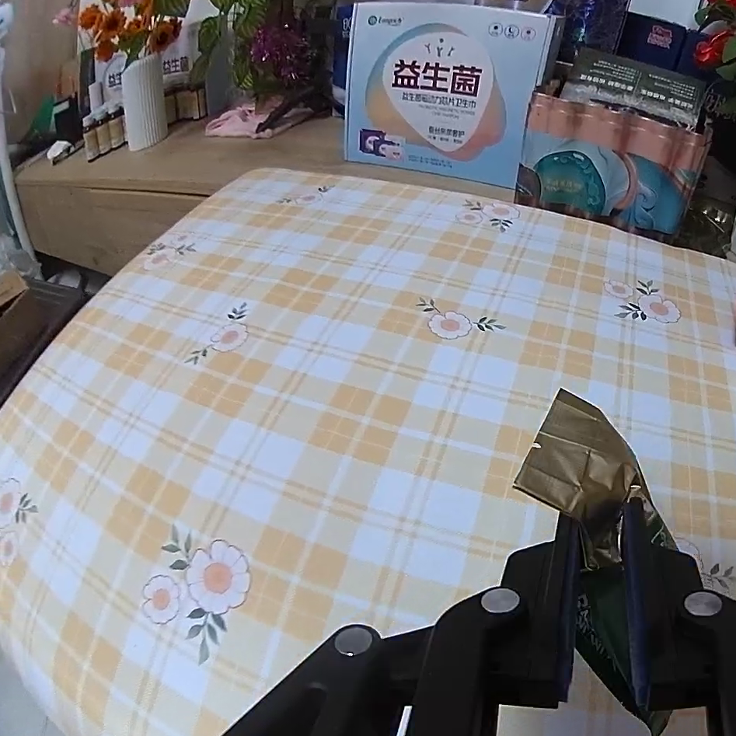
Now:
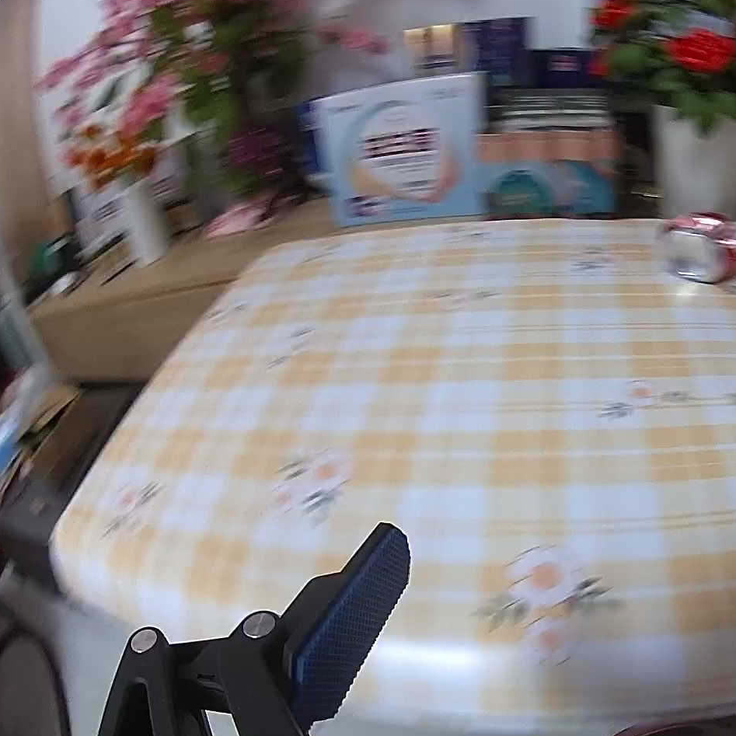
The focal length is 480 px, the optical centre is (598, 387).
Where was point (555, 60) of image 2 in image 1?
[651, 30]
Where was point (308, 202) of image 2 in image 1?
[321, 120]
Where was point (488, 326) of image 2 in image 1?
[481, 383]
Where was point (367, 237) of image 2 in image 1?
[366, 186]
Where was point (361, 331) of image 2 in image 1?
[309, 339]
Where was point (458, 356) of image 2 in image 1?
[428, 427]
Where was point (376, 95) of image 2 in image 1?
[426, 14]
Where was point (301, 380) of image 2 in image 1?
[213, 400]
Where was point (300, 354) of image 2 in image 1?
[224, 352]
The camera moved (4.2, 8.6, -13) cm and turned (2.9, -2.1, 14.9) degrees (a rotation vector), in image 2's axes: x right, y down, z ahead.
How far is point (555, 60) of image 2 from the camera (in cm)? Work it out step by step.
In image 1: (651, 30)
Lens distortion: too large to triangulate
Estimated depth ≈ 71.0 cm
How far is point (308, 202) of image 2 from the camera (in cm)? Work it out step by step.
In image 1: (321, 120)
Lens distortion: too large to triangulate
Estimated depth ≈ 83.6 cm
